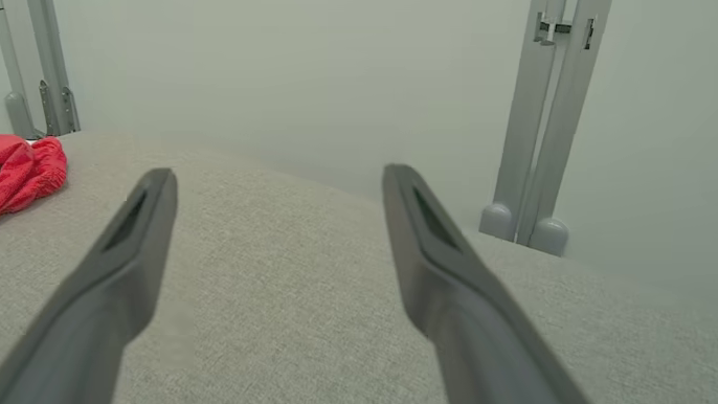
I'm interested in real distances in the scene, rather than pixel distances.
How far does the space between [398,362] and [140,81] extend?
0.859 m

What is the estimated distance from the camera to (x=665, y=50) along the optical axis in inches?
23.32

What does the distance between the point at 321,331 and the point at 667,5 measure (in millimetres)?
502

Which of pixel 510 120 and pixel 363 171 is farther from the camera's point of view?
pixel 363 171

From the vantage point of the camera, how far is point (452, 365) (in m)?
0.082

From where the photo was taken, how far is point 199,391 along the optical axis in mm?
294

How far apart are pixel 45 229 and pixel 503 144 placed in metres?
0.563

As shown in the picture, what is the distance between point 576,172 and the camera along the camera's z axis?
69.7cm

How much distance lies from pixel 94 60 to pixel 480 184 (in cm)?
81.6

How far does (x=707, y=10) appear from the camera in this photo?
0.559 m

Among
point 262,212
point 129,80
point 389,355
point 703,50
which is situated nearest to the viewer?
point 389,355

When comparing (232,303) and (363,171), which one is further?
(363,171)

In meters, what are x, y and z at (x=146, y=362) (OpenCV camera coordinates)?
(-0.129, 0.099, 0.306)

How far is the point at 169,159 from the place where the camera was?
54.3 centimetres

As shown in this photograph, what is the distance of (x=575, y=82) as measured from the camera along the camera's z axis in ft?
2.123

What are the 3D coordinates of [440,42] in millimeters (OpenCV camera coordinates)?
(106, -210, 688)

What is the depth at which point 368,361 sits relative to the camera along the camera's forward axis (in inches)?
12.85

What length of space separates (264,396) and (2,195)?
0.303 m

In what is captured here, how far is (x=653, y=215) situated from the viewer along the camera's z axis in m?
0.682

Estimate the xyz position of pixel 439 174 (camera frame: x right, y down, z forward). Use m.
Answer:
(0.113, -0.041, 0.776)

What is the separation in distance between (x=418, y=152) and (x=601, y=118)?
0.764 feet

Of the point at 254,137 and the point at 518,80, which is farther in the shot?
the point at 254,137

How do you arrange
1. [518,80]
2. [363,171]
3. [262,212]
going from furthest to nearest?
[363,171] > [518,80] > [262,212]
